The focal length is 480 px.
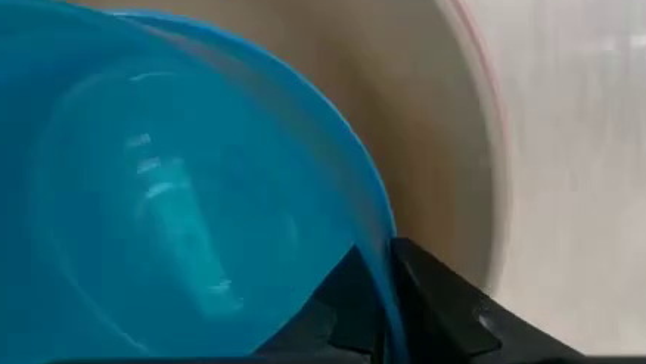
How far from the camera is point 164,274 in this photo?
14.4cm

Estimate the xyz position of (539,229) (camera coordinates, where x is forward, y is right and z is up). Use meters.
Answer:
(0.191, 0.088, -0.019)

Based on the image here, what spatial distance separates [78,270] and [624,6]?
22.4 centimetres

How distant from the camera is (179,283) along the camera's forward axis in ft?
0.473

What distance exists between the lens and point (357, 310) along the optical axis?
0.232 feet

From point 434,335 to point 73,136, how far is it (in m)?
0.116

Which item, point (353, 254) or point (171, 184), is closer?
point (353, 254)

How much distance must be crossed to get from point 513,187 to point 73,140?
0.158 metres

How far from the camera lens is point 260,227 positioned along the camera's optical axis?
0.143m

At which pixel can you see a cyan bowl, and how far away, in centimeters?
[118,205], 14.3 centimeters

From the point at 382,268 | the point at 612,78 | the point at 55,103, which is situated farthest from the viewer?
the point at 612,78

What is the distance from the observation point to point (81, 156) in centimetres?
13.9

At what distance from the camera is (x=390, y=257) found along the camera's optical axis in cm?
9.4

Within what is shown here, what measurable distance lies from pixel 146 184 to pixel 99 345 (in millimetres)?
49

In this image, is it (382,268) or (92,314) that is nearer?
(382,268)

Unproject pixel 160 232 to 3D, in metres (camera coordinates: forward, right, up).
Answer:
(0.144, -0.048, -0.015)

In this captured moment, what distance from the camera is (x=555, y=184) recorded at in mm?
191

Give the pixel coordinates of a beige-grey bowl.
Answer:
(353, 43)

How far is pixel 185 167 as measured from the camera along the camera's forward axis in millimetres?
143
